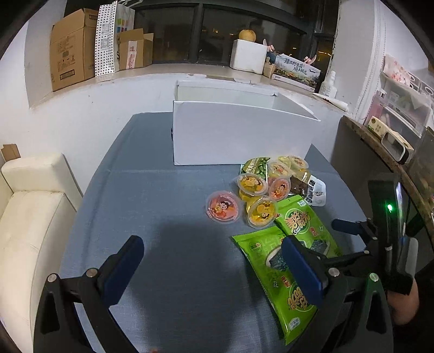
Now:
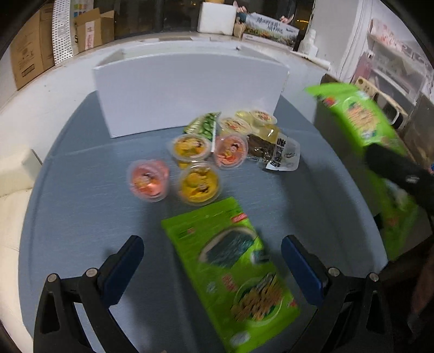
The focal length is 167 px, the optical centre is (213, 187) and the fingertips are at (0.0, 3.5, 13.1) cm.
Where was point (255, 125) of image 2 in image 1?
[293, 168]
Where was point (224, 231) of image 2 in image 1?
[280, 246]
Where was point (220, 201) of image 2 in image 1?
[275, 225]
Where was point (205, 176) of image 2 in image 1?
[268, 206]
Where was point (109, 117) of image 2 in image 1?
[177, 148]
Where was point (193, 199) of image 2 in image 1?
[256, 223]
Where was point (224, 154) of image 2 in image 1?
[275, 191]
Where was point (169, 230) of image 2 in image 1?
[242, 243]
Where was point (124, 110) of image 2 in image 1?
[192, 144]
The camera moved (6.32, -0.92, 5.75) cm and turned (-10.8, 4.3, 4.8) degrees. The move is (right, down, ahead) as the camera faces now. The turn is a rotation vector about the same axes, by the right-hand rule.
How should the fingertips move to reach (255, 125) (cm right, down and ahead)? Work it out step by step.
Match in image 1: (293, 168)
Lens distortion: too large to triangulate
Depth: about 23.7 cm
Right of the camera: about 6.4 cm
Down from the camera: about -9.6 cm
Offset = (right, down, depth) - fingertips = (6.4, -9.6, 23.7) - (0.0, 3.5, 13.1) = (6.4, -13.1, 10.6) cm
Between the fingers? no
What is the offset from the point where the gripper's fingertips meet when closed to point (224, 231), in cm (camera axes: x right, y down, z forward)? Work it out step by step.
Match in image 1: (280, 246)
Lens distortion: too large to triangulate
Depth: about 14.5 cm
Right of the camera = (x - centre x) * depth / focal length = (224 - 213) * 14.5 / 167 = 1.0 cm
Down from the camera = (y - centre y) * depth / focal length = (231 - 187) * 14.5 / 167 = 3.8 cm
Offset = (right, down, depth) - fingertips = (1.0, 3.8, 14.5) - (0.0, 3.5, 13.1) = (1.0, 0.3, 1.4) cm
Between the fingers? maybe
